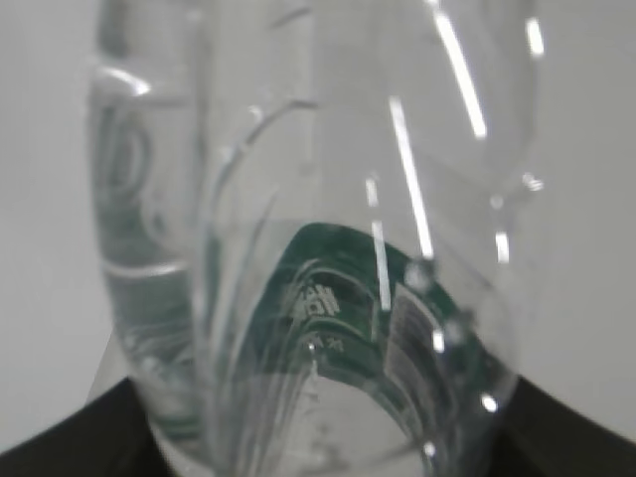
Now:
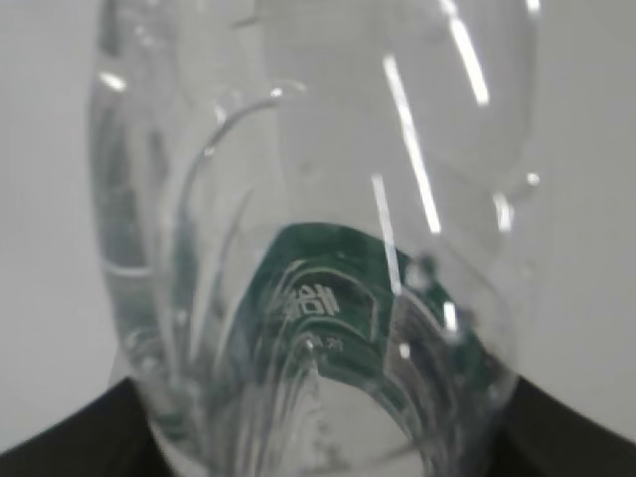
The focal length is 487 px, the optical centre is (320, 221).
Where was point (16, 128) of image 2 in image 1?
[40, 94]
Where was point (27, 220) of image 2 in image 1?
[40, 186]
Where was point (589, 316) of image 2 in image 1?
[585, 348]
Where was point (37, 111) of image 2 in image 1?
[62, 80]
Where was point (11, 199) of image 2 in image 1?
[27, 164]
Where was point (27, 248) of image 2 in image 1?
[36, 215]
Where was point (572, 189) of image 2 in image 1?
[583, 221]
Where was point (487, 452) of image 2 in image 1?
on the gripper
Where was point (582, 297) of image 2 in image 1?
[581, 329]
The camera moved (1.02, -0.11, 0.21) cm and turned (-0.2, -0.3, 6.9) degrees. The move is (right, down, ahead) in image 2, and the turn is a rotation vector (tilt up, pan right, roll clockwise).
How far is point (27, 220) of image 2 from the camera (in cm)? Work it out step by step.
Match in image 1: (40, 186)
Lens distortion: small
Without the rotation = (40, 186) rotated by (0.2, 0.3, -6.9) degrees = (41, 218)
Shift in x = 41 - 27 = 14 px
Pixels from centre = 41 - 320 = -279 px
Depth = (focal length * move right - pixels from centre * move ahead) / shift = (487 * 1.02 - (-279) * 0.21) / 14 = (496.74 - (-58.59)) / 14 = 555.33 / 14 = 39.7 cm
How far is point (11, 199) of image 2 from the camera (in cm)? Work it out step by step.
Match in image 1: (27, 164)
Lens distortion: small
Without the rotation = (27, 164) rotated by (0.2, 0.3, -6.9) degrees = (26, 198)
Shift in x = 26 - 11 = 15 px
Pixels from centre = 26 - 320 = -294 px
Depth = (focal length * move right - pixels from centre * move ahead) / shift = (487 * 1.02 - (-294) * 0.21) / 15 = (496.74 - (-61.74)) / 15 = 558.48 / 15 = 37.2 cm
